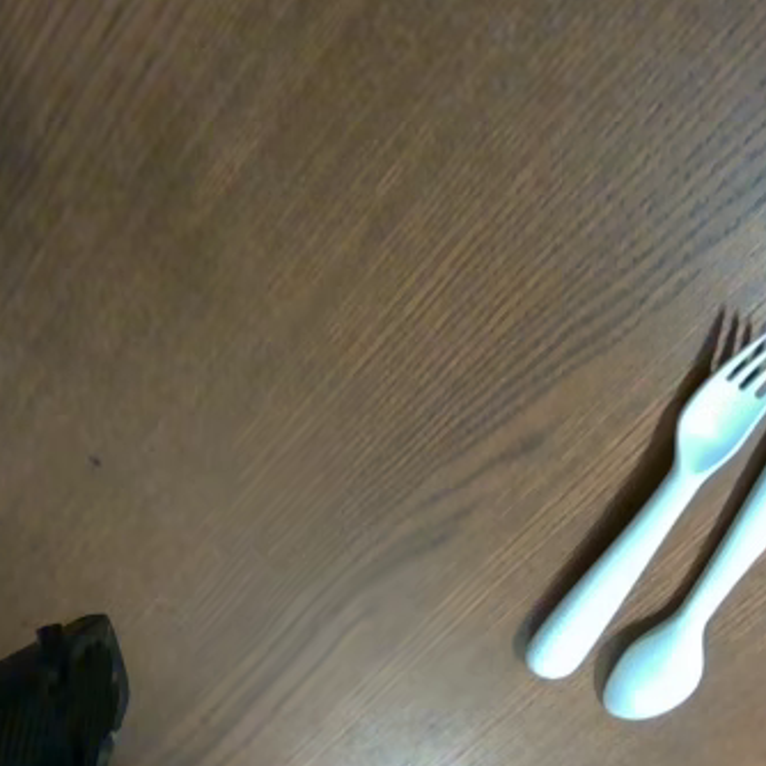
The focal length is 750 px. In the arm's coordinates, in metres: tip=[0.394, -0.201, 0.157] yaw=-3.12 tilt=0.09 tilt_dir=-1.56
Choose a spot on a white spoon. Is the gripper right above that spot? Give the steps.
White spoon: pixel (659, 666)
Where the gripper would land: (484, 328)
Offset right in the image ≈ 0.070 m
Offset up in the image ≈ -0.136 m
Image right, in the arm's axes = (cos(yaw), sin(yaw)) = (cos(-3.12), sin(-3.12)) = (-1.000, -0.022)
Image up, in the arm's axes = (-sin(yaw), cos(yaw)) = (0.022, -1.000)
Move = offset right · image right + offset up · image up = 0.070 · (-1.000, -0.022) + (-0.136) · (0.022, -1.000) = (-0.073, 0.134) m
New position = tip + move = (0.394, -0.201) + (-0.073, 0.134) = (0.321, -0.067) m
Length of the move = √((-0.073)² + 0.134²) = 0.153 m
Lined up (within 0.02 m)? 0.153 ≥ 0.02, so no
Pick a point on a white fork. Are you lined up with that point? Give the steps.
White fork: pixel (725, 409)
Where the gripper would land: (484, 328)
Offset right in the image ≈ 0.083 m
Offset up in the image ≈ -0.027 m
Image right, in the arm's axes = (cos(yaw), sin(yaw)) = (cos(-3.12), sin(-3.12)) = (-1.000, -0.022)
Image up, in the arm's axes = (-sin(yaw), cos(yaw)) = (0.022, -1.000)
Move = offset right · image right + offset up · image up = 0.083 · (-1.000, -0.022) + (-0.027) · (0.022, -1.000) = (-0.084, 0.025) m
New position = tip + move = (0.394, -0.201) + (-0.084, 0.025) = (0.310, -0.176) m
Length of the move = √((-0.084)² + 0.025²) = 0.088 m
Lined up (within 0.02 m)? 0.088 ≥ 0.02, so no
